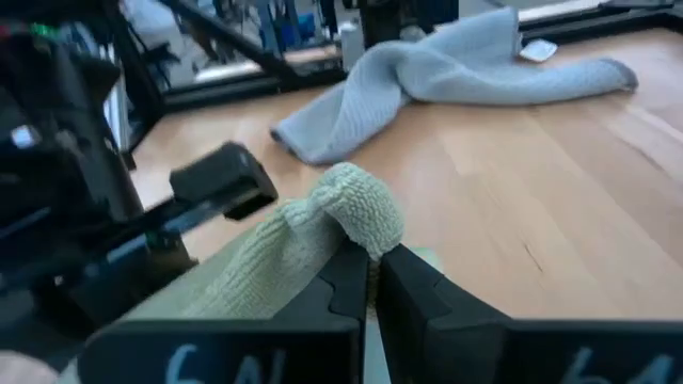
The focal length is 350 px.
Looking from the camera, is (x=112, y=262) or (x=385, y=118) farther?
(x=385, y=118)

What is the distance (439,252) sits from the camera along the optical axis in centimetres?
24.1

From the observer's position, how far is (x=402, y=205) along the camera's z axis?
285 millimetres

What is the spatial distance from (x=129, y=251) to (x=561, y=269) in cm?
23.8

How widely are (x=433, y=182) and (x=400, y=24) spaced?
0.935 feet

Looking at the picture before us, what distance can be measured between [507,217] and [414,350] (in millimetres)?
214

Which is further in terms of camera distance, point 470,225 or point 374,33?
point 374,33

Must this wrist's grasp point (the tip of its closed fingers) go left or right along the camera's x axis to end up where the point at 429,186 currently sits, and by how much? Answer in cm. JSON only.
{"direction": "right", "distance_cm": 6.5}

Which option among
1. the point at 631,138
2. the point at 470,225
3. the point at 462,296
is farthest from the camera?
the point at 631,138

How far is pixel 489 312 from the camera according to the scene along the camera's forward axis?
62 millimetres

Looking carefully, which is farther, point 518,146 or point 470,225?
point 518,146

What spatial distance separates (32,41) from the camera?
17.3 cm

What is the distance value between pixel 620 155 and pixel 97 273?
369mm

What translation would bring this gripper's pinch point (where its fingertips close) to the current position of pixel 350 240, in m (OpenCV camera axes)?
(-0.008, -0.005, -0.014)

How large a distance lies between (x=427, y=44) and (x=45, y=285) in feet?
1.291

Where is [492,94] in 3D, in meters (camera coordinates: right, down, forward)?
(0.163, -0.105, 0.370)

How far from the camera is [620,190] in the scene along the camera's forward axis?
25.5 cm

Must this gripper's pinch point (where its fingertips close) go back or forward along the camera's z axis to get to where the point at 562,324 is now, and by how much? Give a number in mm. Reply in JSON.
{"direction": "back", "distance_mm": 73}

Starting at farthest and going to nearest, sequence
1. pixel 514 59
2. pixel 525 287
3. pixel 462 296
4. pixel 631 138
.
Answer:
pixel 514 59
pixel 631 138
pixel 525 287
pixel 462 296

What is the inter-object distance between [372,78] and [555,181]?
20.9 cm

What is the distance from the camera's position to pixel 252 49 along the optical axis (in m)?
0.476

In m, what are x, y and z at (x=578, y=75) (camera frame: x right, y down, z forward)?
(0.246, -0.121, 0.354)

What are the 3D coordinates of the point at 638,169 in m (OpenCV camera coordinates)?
(0.233, -0.018, 0.268)

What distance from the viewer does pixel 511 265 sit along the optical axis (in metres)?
0.222

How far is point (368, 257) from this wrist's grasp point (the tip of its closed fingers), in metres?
0.022

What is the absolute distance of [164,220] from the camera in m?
0.158

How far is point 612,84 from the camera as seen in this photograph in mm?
352
